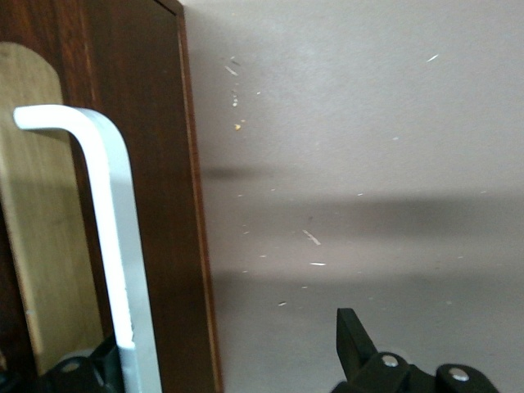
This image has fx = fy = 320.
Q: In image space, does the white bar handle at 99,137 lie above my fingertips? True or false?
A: True.
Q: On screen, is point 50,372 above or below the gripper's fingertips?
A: Below.
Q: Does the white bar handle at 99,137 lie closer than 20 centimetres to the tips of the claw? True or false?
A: True.
